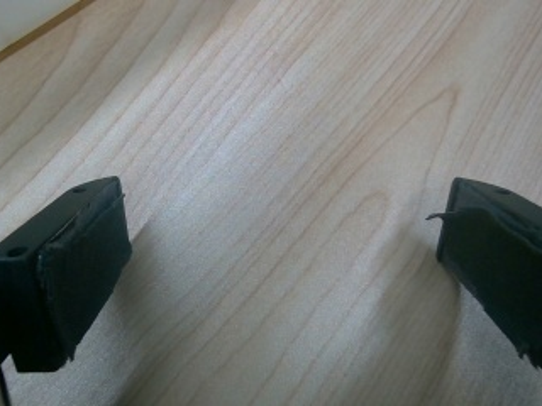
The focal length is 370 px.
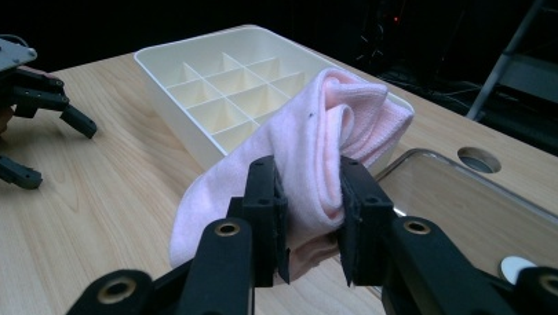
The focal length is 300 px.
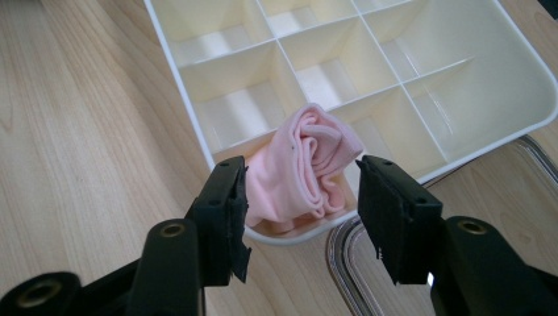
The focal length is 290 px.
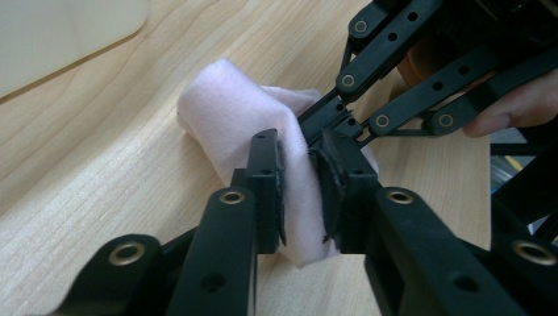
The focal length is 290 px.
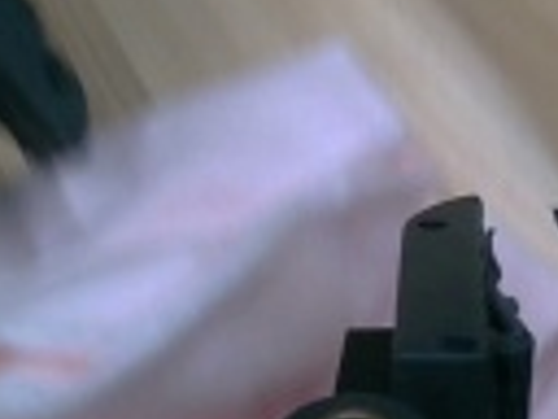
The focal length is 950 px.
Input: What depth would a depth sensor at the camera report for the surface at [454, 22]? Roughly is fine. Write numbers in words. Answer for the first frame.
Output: fourteen centimetres
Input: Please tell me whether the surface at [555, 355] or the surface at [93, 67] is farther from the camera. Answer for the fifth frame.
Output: the surface at [93, 67]
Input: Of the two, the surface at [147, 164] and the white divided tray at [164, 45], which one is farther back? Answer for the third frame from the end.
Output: the surface at [147, 164]
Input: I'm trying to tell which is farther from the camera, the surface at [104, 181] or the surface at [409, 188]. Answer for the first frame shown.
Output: the surface at [409, 188]
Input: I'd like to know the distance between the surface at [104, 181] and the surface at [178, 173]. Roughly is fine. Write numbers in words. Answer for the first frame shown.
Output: three centimetres
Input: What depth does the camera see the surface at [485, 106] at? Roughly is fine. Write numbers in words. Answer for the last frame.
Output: eighteen centimetres
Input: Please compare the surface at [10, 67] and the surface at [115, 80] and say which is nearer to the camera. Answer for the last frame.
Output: the surface at [10, 67]
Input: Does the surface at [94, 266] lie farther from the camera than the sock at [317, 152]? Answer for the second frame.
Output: yes
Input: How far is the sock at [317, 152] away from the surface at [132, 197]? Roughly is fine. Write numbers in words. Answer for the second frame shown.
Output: twenty-seven centimetres
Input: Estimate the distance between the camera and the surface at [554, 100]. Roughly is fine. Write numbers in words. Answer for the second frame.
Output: one hundred thirty-six centimetres
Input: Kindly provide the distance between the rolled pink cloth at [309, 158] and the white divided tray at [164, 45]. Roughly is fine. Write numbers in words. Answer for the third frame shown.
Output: nine centimetres
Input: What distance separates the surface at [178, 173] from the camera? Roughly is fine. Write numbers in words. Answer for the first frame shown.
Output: eleven centimetres
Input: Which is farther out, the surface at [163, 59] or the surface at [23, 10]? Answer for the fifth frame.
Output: the surface at [163, 59]
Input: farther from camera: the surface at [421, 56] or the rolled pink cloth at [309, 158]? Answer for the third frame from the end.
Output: the surface at [421, 56]
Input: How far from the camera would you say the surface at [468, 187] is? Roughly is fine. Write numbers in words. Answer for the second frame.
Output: thirty-three centimetres
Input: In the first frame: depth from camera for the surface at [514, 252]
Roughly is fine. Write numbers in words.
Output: seven centimetres
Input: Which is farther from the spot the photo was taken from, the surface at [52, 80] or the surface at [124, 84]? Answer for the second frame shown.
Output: the surface at [124, 84]
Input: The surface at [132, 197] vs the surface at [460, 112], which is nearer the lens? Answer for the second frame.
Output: the surface at [132, 197]
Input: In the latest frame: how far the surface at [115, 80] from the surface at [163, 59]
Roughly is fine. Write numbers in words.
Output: one centimetre
